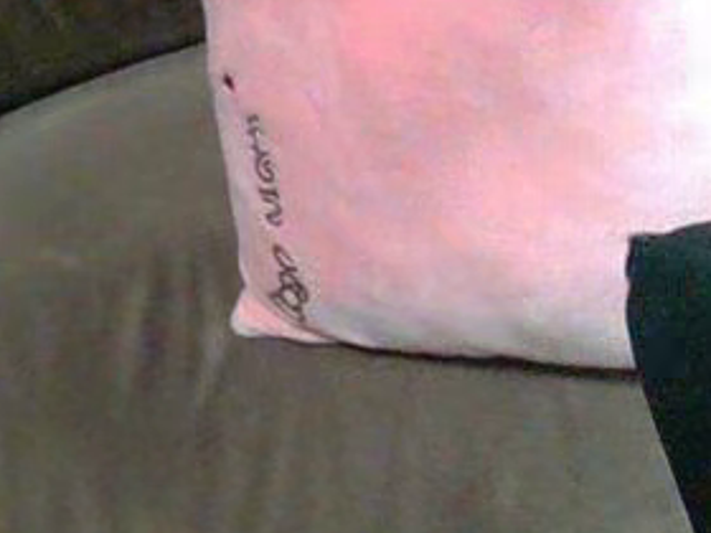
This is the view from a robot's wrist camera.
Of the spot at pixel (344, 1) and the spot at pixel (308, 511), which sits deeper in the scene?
the spot at pixel (308, 511)

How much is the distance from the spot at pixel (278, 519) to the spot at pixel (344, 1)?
9.7 inches

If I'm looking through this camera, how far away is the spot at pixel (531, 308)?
18.9 inches

